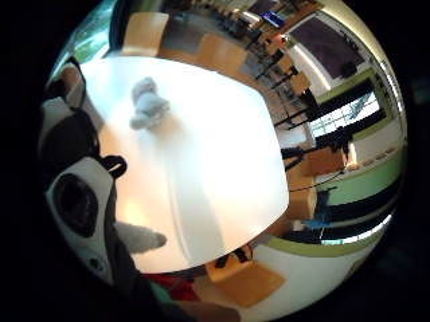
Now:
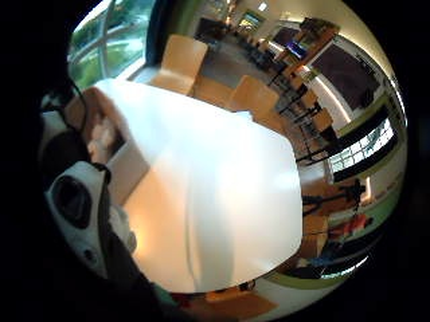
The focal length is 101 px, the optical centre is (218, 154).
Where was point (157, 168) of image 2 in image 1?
[107, 121]
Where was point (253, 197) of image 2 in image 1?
[215, 140]
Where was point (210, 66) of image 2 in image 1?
[177, 37]
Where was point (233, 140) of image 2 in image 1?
[187, 84]
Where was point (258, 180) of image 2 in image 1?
[220, 122]
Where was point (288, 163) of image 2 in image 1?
[258, 110]
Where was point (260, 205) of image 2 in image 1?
[225, 149]
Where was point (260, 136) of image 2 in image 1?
[221, 82]
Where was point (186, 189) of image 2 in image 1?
[133, 136]
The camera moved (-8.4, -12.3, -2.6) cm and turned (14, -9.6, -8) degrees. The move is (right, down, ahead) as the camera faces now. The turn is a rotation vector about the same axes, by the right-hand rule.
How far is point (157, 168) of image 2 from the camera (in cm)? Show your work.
Match in image 1: (107, 121)
Lens distortion: too large to triangulate
Estimated depth ≈ 27.6 cm
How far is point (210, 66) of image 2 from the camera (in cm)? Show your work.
Match in image 1: (177, 37)
Lens distortion: too large to triangulate
Estimated depth ≈ 179.6 cm
